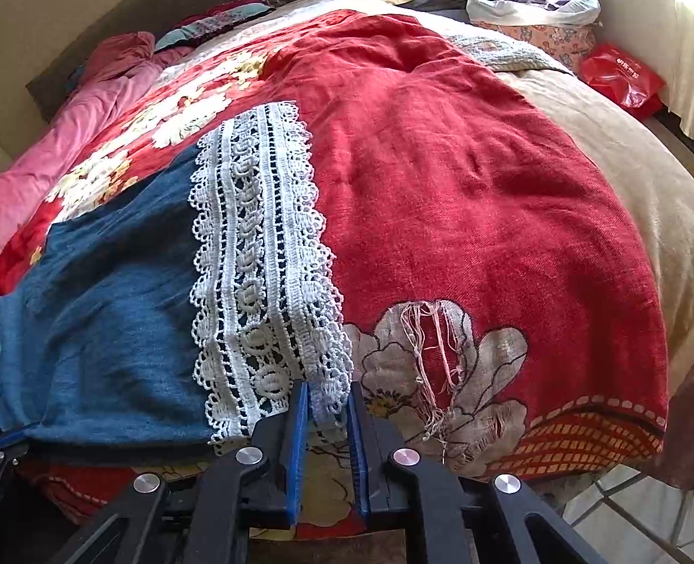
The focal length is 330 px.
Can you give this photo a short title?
Gripper at the Bedside
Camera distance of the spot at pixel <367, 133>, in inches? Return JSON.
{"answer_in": 7.7}
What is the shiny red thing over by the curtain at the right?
It looks like a red plastic bag with some pale lettering on it.
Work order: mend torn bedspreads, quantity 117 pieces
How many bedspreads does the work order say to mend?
117 pieces
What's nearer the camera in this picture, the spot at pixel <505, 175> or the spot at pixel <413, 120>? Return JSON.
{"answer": "spot at pixel <505, 175>"}
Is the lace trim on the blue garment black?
No, it's white.
